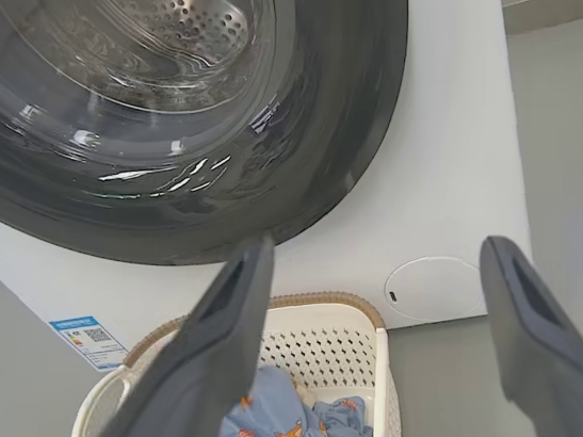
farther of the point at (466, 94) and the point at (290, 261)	The point at (290, 261).
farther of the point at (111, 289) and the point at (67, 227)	The point at (111, 289).
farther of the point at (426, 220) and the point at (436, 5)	The point at (426, 220).
